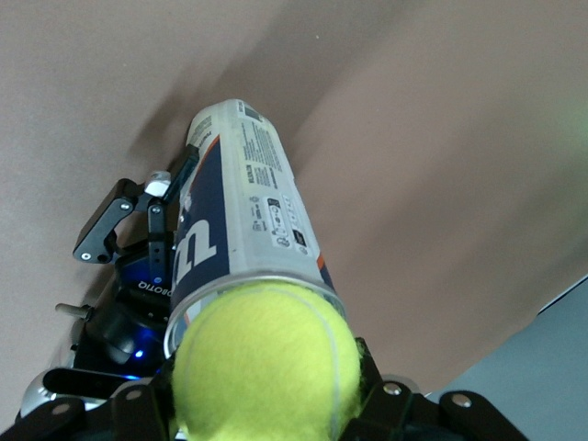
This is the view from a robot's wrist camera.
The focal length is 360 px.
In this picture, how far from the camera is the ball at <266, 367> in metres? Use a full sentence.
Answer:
Seen from the camera, the ball at <266, 367> lies at a depth of 0.110 meters.
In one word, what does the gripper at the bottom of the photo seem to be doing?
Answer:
Grasping
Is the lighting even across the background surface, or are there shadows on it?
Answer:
Soft shadows are visible
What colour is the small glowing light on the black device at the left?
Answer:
Blue
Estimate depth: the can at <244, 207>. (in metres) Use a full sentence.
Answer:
From the viewpoint of this photo, the can at <244, 207> is 0.168 meters away.
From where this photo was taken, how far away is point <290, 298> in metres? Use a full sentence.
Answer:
In this image, the depth of point <290, 298> is roughly 0.129 meters.
